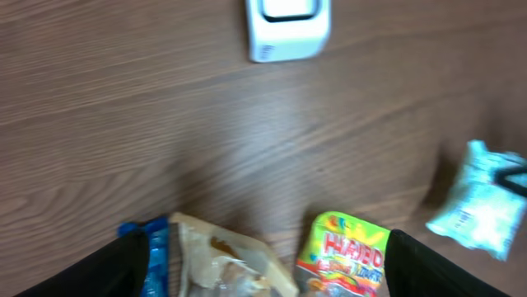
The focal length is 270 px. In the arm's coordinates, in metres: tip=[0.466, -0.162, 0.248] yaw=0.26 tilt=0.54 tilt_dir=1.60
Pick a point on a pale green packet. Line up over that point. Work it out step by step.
Pale green packet: at (478, 219)
Spot straight below the gripper: (237, 188)
Error right in the image ~ 0.281 m
Error up in the image ~ -0.031 m
Image right, in the arm's axes = (cos(yaw), sin(yaw)) = (cos(0.26), sin(0.26)) = (0.966, 0.257)
Image up, in the arm's axes = (-sin(yaw), cos(yaw)) = (-0.257, 0.966)
Move = error right * image right + error up * image up = 0.281 * (0.966, 0.257) + (-0.031) * (-0.257, 0.966) = (0.279, 0.042) m
New position = tip + move = (0.466, -0.162) + (0.279, 0.042) = (0.745, -0.120) m
Distance to move = sqrt(0.279**2 + 0.042**2) = 0.282 m
Lined up to begin with (within 0.02 m)? 0.282 >= 0.02, so no
